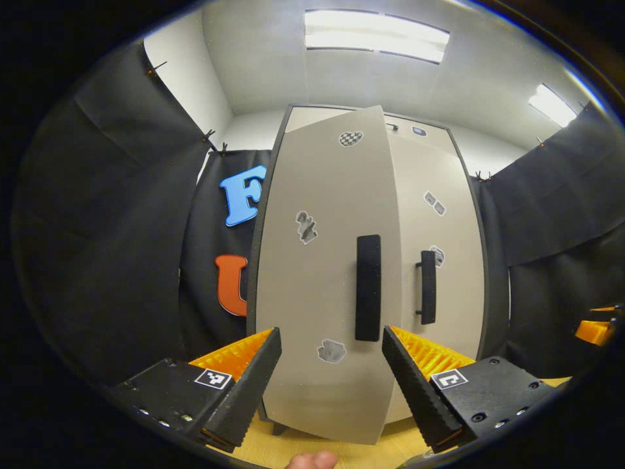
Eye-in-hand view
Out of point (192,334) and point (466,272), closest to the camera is point (466,272).
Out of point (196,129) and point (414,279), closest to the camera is point (414,279).
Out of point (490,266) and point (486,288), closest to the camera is point (486,288).
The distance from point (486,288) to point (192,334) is one hundred ten centimetres.
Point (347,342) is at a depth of thirty centimetres.
